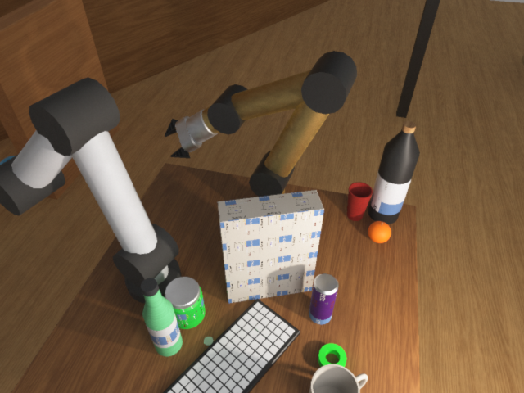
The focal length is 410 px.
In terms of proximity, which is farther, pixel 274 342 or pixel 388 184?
pixel 388 184

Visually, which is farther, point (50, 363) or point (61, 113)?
point (50, 363)

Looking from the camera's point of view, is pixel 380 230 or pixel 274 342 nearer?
pixel 274 342

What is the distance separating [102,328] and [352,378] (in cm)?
56.4

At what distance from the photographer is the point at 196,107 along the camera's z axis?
283.6cm

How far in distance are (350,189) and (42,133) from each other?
76.4 cm

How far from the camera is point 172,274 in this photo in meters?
0.999

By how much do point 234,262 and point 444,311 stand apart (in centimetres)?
121.4

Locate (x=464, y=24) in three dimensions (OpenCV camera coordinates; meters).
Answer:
(1.951, -1.659, 3.912)

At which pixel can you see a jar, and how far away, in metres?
[186,301], 0.871 metres

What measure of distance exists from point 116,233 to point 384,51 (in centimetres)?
323.3

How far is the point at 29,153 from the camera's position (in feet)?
2.505

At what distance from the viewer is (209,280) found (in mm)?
1029

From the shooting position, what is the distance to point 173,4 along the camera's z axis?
2996mm

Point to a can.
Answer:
[322,298]

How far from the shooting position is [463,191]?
222.6 cm

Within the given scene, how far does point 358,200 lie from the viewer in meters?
1.105

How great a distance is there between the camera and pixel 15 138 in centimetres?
191.8

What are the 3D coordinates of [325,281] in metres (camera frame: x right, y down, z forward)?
(0.136, 0.181, 0.868)
